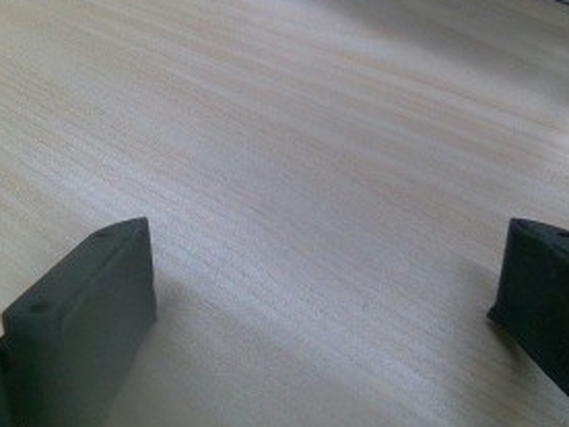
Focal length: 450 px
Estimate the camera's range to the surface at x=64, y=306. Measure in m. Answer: 0.060 metres or so.
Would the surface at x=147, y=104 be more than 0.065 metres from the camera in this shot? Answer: yes
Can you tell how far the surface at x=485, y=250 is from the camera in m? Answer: I'd say 0.109 metres.
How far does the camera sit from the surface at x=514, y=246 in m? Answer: About 0.083 metres from the camera.
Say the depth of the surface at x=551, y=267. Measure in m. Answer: About 0.074 metres.
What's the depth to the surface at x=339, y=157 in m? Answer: The depth is 0.123 metres.
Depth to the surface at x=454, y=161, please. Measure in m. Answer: Roughly 0.122 metres from the viewpoint.
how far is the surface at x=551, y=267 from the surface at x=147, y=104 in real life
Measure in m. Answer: My estimate is 0.112 metres.
